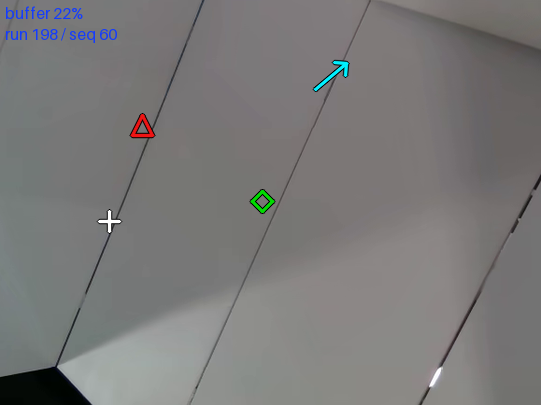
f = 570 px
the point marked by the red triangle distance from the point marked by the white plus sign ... 9 inches.
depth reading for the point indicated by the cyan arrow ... 39 inches.
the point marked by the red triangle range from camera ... 46 inches.
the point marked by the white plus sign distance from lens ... 49 inches.
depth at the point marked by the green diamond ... 42 inches.
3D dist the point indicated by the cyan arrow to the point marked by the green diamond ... 12 inches.
